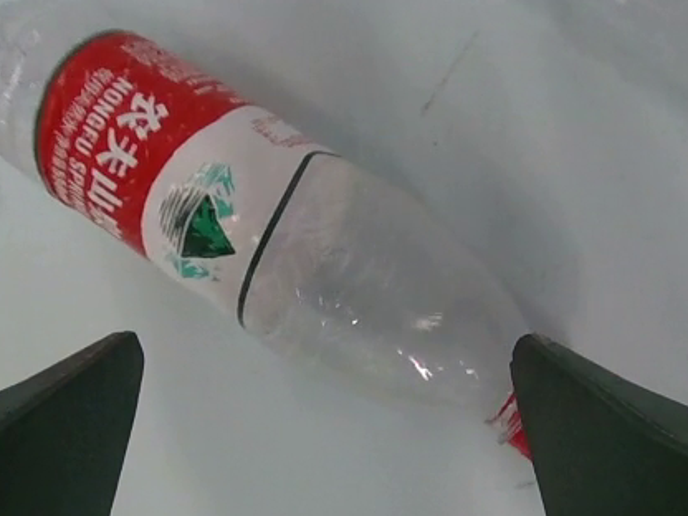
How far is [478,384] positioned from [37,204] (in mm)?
196

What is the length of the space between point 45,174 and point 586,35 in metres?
0.180

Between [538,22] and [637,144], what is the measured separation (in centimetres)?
5.1

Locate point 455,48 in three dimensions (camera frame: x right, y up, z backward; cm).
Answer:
(3.8, 7.1, -22.2)

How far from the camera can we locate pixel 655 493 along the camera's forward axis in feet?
0.273

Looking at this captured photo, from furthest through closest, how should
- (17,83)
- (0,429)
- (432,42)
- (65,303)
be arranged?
1. (65,303)
2. (432,42)
3. (17,83)
4. (0,429)

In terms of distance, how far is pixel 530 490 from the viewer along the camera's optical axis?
222 millimetres

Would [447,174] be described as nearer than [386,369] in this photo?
No

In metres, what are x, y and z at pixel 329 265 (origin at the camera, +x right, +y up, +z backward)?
(-0.004, -0.002, -0.180)

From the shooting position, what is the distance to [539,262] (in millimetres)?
218

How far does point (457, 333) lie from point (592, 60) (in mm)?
101

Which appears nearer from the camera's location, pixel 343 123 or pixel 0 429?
pixel 0 429

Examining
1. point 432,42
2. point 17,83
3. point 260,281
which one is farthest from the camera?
point 432,42

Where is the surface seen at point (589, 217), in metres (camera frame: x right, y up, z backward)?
(0.080, 0.013, -0.213)

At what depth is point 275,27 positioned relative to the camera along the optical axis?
0.784 feet

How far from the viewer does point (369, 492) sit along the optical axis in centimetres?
23.7

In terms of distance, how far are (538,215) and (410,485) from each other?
10.6cm

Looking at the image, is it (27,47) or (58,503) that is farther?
(27,47)

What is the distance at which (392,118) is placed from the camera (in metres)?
0.229

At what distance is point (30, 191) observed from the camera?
27.0cm

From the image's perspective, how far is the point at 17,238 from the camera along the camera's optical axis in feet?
0.896

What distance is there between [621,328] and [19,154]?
0.674 ft

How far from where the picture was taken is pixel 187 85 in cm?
19.9
